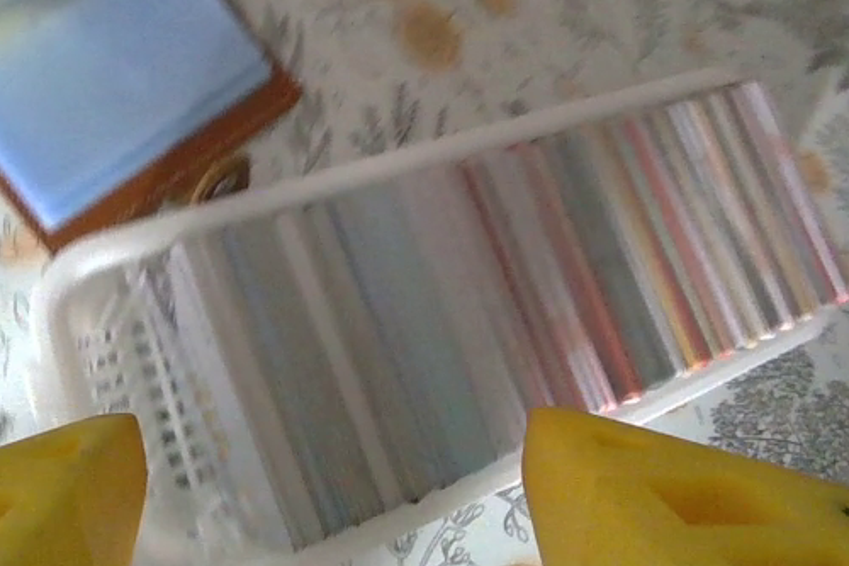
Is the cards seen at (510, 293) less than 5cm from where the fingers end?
no

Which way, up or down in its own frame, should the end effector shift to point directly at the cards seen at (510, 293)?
down

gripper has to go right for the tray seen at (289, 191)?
no

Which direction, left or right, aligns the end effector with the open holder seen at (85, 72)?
left

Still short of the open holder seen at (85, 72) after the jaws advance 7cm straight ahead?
yes

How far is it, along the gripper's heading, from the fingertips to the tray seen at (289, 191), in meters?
0.112m

